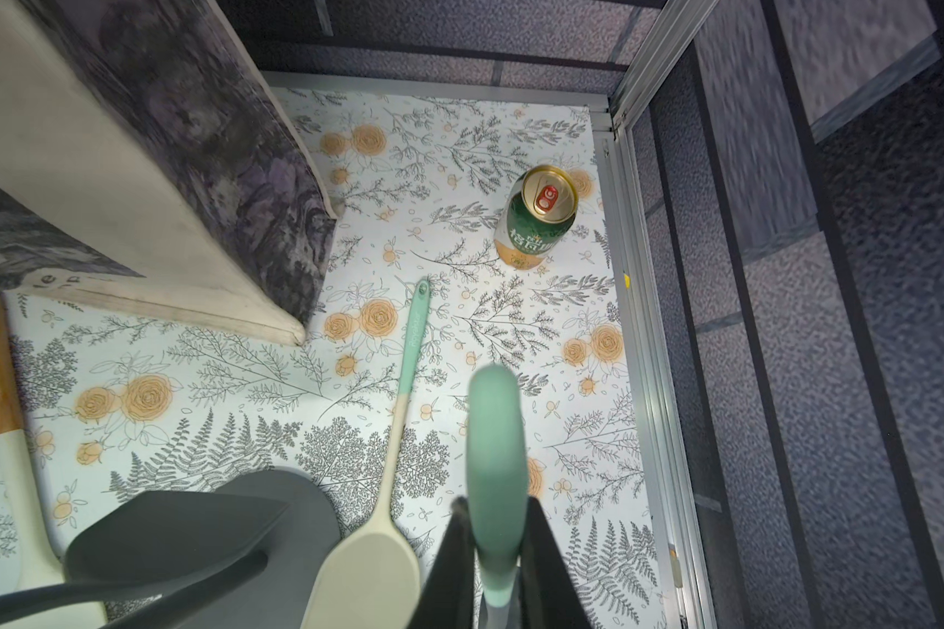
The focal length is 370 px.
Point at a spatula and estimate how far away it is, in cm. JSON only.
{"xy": [367, 585], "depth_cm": 34.0}
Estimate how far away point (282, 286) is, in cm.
35.7
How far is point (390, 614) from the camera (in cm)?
33.9
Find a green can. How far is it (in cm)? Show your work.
Pixel: (536, 221)
Opposite edges: (508, 205), (567, 230)
Span in pixels = √((567 - 508)² + (230 - 205)²) = 64 px
Actual span ≈ 5.9 cm
Distance = focal length × actual span / span in pixels = 370 × 5.9 / 64 = 34.1 cm
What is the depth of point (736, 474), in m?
0.389
